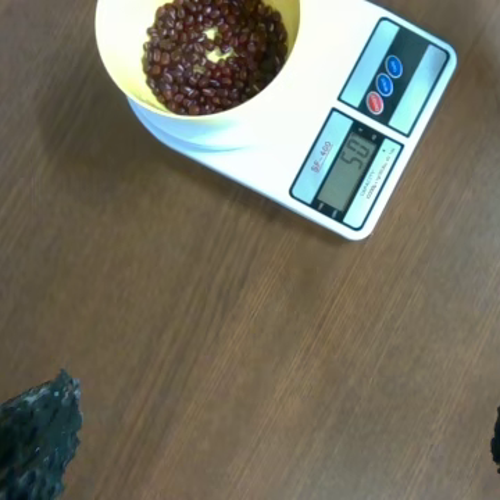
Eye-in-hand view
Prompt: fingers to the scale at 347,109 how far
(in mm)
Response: It measures 251 mm.

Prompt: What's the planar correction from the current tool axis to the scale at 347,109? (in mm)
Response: It's 36 mm to the right and 24 mm up in the gripper's frame.

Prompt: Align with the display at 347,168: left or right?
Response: Should be right.

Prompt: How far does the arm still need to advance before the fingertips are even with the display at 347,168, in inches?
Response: About 9.0 in along the axis.

